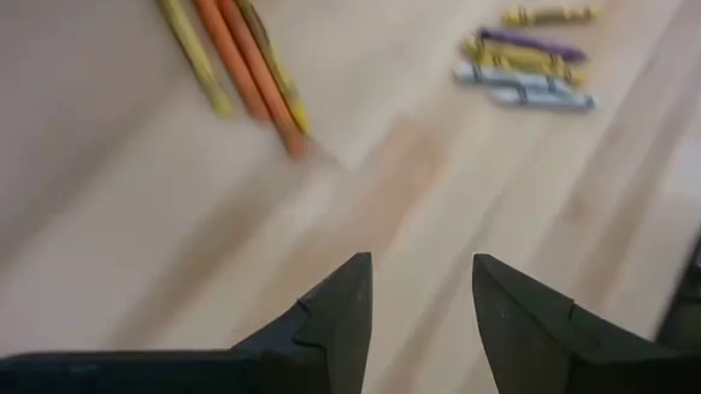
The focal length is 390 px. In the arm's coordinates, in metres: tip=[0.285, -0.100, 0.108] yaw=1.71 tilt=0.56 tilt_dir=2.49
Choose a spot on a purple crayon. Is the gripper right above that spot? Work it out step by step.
Purple crayon: at (573, 56)
Spot straight below the gripper: (324, 245)
Gap right in the image ≈ 0.179 m
Gap up in the image ≈ 0.130 m
Image right, in the arm's axes = (cos(yaw), sin(yaw)) = (cos(1.71), sin(1.71)) = (-0.139, 0.990)
Image up, in the arm's axes = (-sin(yaw), cos(yaw)) = (-0.990, -0.139)
Move = gap right × image right + gap up × image up = 0.179 × (-0.139, 0.990) + 0.130 × (-0.990, -0.139) = (-0.154, 0.159) m
Goal = tip + move = (0.285, -0.100) + (-0.154, 0.159) = (0.131, 0.059) m
Length of the move = √((-0.154)² + 0.159²) = 0.221 m
Lined up (within 0.02 m)? 0.221 ≥ 0.02, so no
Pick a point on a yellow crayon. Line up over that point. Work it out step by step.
Yellow crayon: at (520, 17)
Spot straight below the gripper: (324, 245)
Gap right in the image ≈ 0.131 m
Gap up in the image ≈ 0.148 m
Image right, in the arm's axes = (cos(yaw), sin(yaw)) = (cos(1.71), sin(1.71)) = (-0.139, 0.990)
Image up, in the arm's axes = (-sin(yaw), cos(yaw)) = (-0.990, -0.139)
Move = gap right × image right + gap up × image up = 0.131 × (-0.139, 0.990) + 0.148 × (-0.990, -0.139) = (-0.165, 0.109) m
Goal = tip + move = (0.285, -0.100) + (-0.165, 0.109) = (0.120, 0.009) m
Length of the move = √((-0.165)² + 0.109²) = 0.198 m
Lined up to begin with (within 0.02 m)? 0.198 ≥ 0.02, so no
